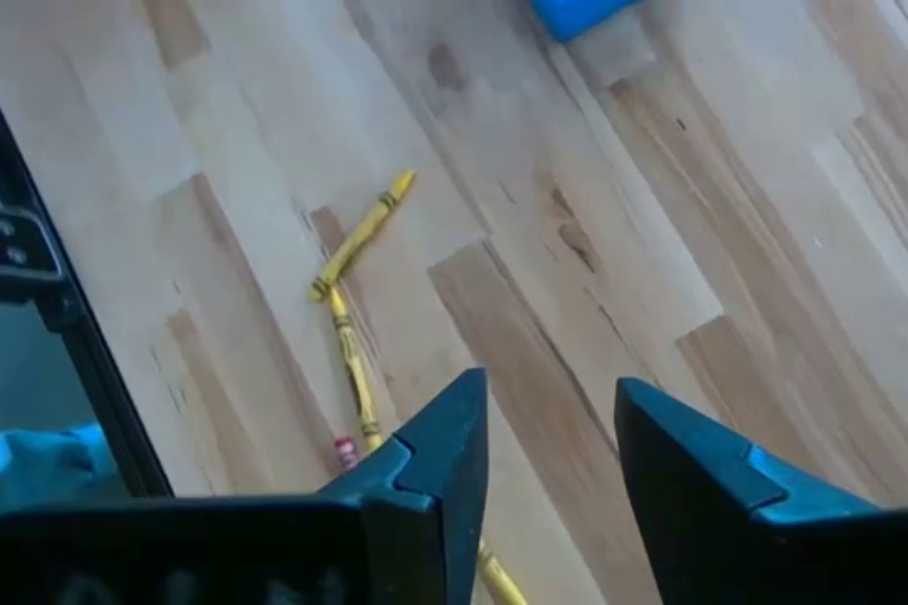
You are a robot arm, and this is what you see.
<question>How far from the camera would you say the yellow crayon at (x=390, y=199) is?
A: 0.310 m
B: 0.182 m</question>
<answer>A</answer>
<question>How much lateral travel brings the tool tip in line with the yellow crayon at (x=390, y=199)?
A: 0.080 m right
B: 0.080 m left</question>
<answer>B</answer>
